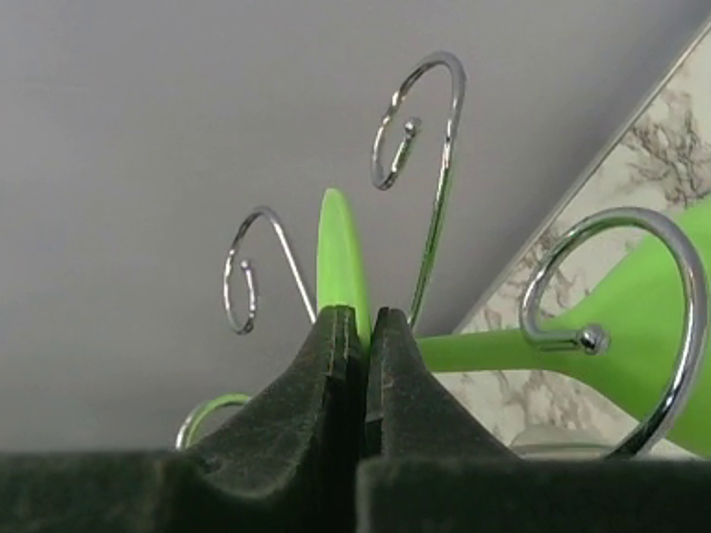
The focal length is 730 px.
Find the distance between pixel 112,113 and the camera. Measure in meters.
Approx. 0.549 m
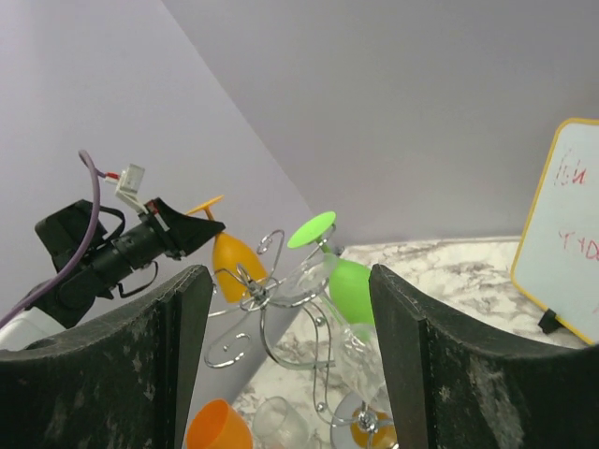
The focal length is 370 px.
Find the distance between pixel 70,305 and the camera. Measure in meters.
Approx. 0.451 m
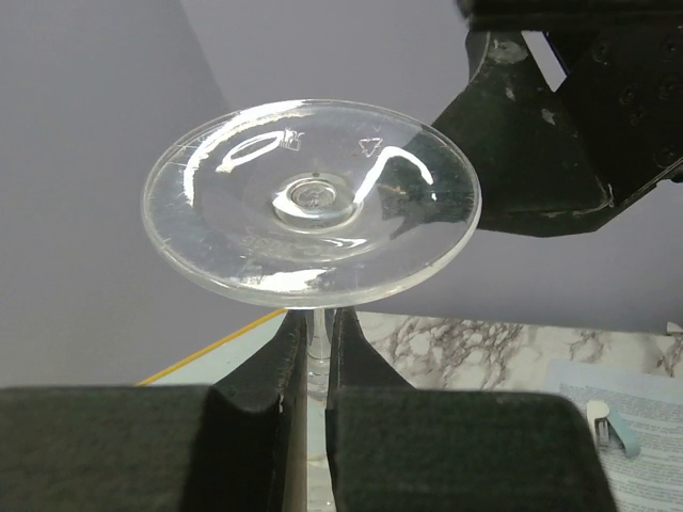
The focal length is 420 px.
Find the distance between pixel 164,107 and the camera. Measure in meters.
Approx. 0.657 m
